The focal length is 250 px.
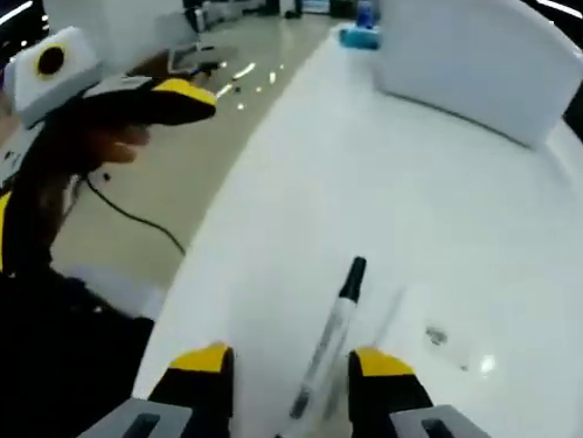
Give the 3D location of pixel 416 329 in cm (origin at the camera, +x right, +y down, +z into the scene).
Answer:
(7.9, 6.9, 12.9)

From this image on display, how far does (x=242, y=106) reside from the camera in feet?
7.207

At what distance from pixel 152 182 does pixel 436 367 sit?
1918 millimetres

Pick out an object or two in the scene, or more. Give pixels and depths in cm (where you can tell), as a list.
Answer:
- white bin (476,40)
- white desk (488,238): 17.7 cm
- marker (326,355): 13.2 cm

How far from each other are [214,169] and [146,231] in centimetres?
63.0

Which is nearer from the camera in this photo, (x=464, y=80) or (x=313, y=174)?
(x=313, y=174)

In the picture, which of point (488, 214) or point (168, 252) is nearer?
point (488, 214)

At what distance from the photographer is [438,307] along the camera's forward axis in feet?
0.467

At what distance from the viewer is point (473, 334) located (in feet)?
0.421

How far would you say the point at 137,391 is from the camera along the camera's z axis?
0.372 feet

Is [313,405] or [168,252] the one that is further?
[168,252]

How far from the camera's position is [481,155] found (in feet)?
0.834

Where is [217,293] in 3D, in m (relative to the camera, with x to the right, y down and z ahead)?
(-0.051, 0.051, 0.160)

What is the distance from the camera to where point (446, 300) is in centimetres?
14.6

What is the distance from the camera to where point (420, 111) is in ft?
1.030

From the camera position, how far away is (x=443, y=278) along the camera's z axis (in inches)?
6.23

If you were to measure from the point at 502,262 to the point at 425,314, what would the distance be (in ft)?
0.361

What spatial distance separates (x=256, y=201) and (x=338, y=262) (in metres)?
0.086
